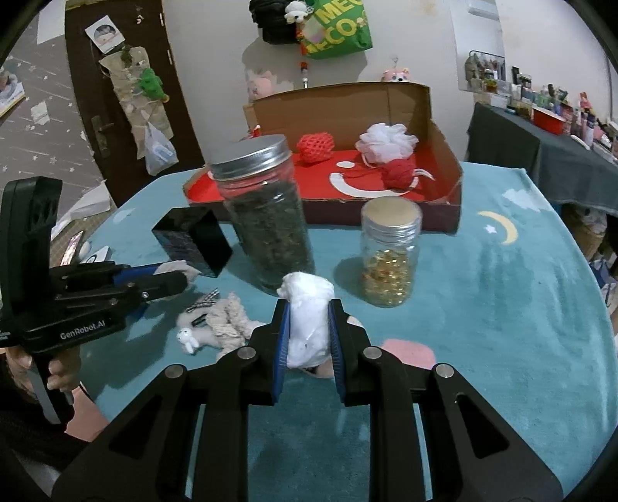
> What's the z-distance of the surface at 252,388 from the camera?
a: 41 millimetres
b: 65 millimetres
b
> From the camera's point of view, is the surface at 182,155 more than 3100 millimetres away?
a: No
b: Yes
a
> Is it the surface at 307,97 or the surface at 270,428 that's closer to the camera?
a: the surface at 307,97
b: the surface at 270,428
b
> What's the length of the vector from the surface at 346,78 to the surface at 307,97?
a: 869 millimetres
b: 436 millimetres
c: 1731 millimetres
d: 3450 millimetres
a
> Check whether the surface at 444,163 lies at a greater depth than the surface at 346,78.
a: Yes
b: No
b
